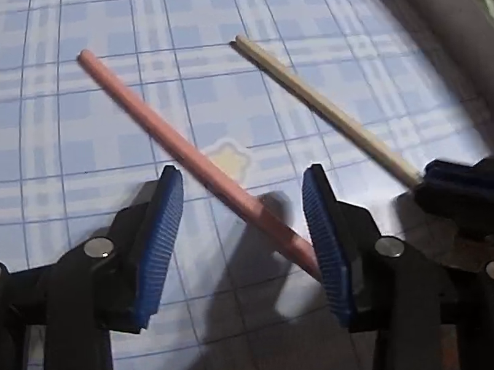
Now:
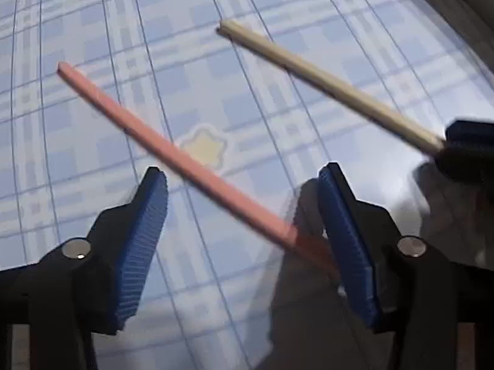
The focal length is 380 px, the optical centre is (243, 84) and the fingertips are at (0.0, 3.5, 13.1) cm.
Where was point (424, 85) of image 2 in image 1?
[419, 133]
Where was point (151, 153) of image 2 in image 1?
[176, 159]
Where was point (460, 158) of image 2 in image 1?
[437, 193]
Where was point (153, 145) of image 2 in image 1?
[178, 150]
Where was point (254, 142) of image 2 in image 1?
[275, 162]
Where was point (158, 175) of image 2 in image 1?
[175, 173]
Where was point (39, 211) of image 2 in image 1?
[46, 203]
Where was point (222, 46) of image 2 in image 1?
[249, 67]
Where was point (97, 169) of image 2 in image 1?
[117, 167]
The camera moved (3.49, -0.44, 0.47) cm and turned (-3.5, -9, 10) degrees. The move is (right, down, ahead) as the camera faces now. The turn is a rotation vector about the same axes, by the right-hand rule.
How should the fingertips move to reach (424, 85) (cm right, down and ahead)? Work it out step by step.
In image 1: (419, 133)
Lens distortion: large, but it has little effect on this depth
With the camera's turn undone = (419, 133) rotated by (3.5, 9, -10) degrees = (501, 74)
Parallax in x = 501 - 424 = 77 px
Pixels from centre = 501 - 243 = 258 px
Depth = (focal length * move right - pixels from centre * move ahead) / parallax = (380 * 3.49 - 258 * 0.47) / 77 = (1326.2 - 121.26) / 77 = 1204.94 / 77 = 15.6 cm
Right of the camera: about 8.0 cm
Down from the camera: about 0.0 cm
From the fingertips = (right, down, depth) - fingertips = (8.0, 0.0, 15.6) - (0.0, 3.5, 13.1) = (8.0, -3.5, 2.5) cm
Is that point where the fingertips would close? no
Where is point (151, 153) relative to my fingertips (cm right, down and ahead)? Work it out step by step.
In image 1: (176, 159)
Lens distortion: small
With the camera's turn undone = (176, 159) rotated by (3.5, 9, -10) degrees = (248, 140)
Parallax in x = 248 - 151 = 97 px
Pixels from centre = 248 - 243 = 5 px
Depth = (focal length * move right - pixels from centre * move ahead) / parallax = (380 * 3.49 - 5 * 0.47) / 97 = (1326.2 - 2.35) / 97 = 1323.85 / 97 = 13.6 cm
Right of the camera = (x - centre x) * depth / focal length = (151 - 243) * 13.6 / 380 = -3.3 cm
Down from the camera = (y - centre y) * depth / focal length = (153 - 84) * 13.6 / 380 = 2.5 cm
From the fingertips = (right, down, depth) - fingertips = (-3.3, 2.5, 13.6) - (0.0, 3.5, 13.1) = (-3.3, -1.0, 0.5) cm
Is that point where the fingertips would close? maybe
